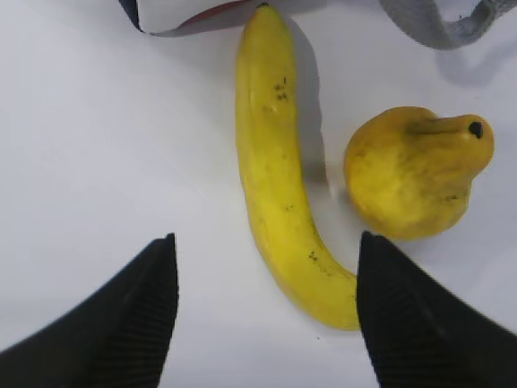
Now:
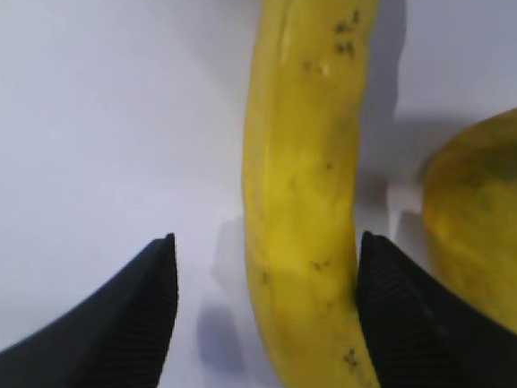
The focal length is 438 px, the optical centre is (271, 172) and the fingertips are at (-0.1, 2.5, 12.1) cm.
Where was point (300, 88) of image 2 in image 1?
[263, 120]
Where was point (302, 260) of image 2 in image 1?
[278, 207]
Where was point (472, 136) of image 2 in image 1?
[360, 131]
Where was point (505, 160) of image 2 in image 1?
[376, 139]
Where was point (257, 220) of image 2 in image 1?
[252, 191]
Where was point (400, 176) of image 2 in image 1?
[332, 163]
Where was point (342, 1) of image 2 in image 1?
[276, 74]
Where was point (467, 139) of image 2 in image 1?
[358, 133]
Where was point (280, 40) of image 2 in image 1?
[249, 98]
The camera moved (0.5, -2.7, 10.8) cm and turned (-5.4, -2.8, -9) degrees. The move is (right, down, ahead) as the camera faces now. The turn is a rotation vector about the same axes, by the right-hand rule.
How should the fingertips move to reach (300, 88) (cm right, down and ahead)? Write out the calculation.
Same point in image 1: (263, 120)
Lens distortion: small, but the shift is too small to rely on once the turn is undone
Estimated depth ≈ 12.2 cm
Right of the camera = (x − centre x) × depth ÷ focal length = (300 − 271) × 12.2 ÷ 438 = 0.8 cm
Down from the camera = (y − centre y) × depth ÷ focal length = (88 − 172) × 12.2 ÷ 438 = -2.3 cm
Offset = (right, down, depth) − fingertips = (0.8, -2.3, 12.2) − (-0.1, 2.5, 12.1) = (0.9, -4.8, 0.1) cm
Would closing now pinch that exact spot? no
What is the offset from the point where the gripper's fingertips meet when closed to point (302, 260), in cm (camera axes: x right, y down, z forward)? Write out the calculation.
Same point in image 1: (278, 207)
Lens distortion: small
With the camera's turn undone = (278, 207) rotated by (5.4, 2.8, 9) degrees = (297, 168)
Parallax in y = 168 − 260 = -92 px
Pixels from centre = 168 − 172 = -4 px
Depth = (focal length × move down − pixels from centre × move ahead) ÷ parallax = (438 × (-2.7) − (-4) × 10.8) ÷ (-92) = (-1182.6 − (-43.2)) ÷ (-92) = -1139.4 ÷ (-92) = 12.4 cm
Right of the camera = (x − centre x) × depth ÷ focal length = (302 − 271) × 12.4 ÷ 438 = 0.9 cm
Down from the camera = (y − centre y) × depth ÷ focal length = (260 − 172) × 12.4 ÷ 438 = 2.5 cm
Offset = (right, down, depth) − fingertips = (0.9, 2.5, 12.4) − (-0.1, 2.5, 12.1) = (1.0, 0.0, 0.3) cm
Would closing now pinch that exact spot? yes
